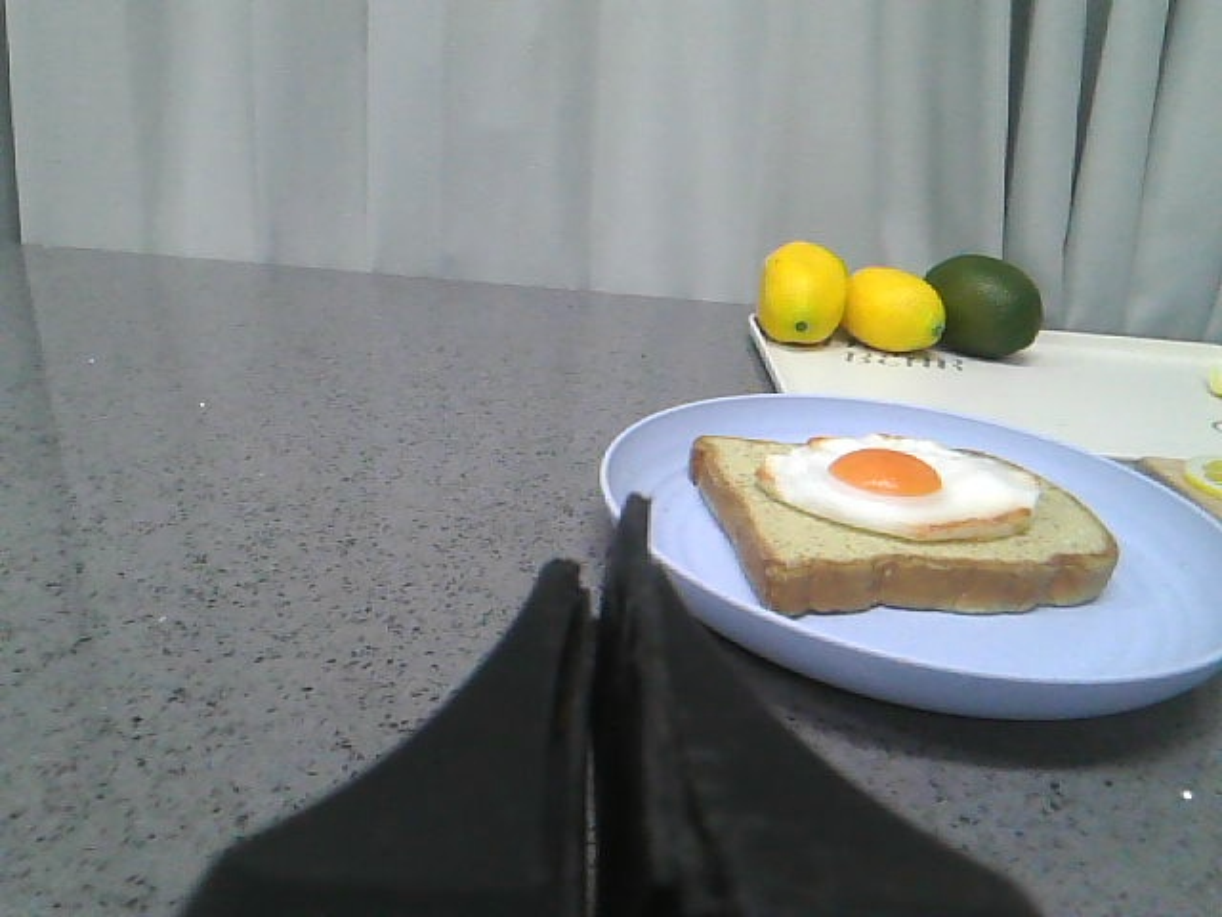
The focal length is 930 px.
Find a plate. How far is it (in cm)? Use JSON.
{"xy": [1142, 644], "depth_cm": 30.6}
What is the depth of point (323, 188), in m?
0.758
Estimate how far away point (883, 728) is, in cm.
26.6
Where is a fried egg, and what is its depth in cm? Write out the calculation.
Pixel: (892, 486)
Edge pixels: (769, 457), (1032, 514)
Size in pixels = sqrt((1032 - 769)^2 + (514 - 457)^2) = 269 px
Actual size: about 9.6 cm
Depth = focal length * actual size / size in pixels = 930 * 9.6 / 269 = 33.2 cm
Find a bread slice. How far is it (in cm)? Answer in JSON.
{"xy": [804, 562], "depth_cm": 30.4}
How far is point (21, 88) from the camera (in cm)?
73.8
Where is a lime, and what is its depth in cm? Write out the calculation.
Pixel: (995, 306)
Edge pixels: (976, 255), (999, 355)
Size in pixels = sqrt((999 - 976)^2 + (355 - 255)^2) = 103 px
Actual size: about 7.2 cm
Depth = focal length * actual size / size in pixels = 930 * 7.2 / 103 = 65.0 cm
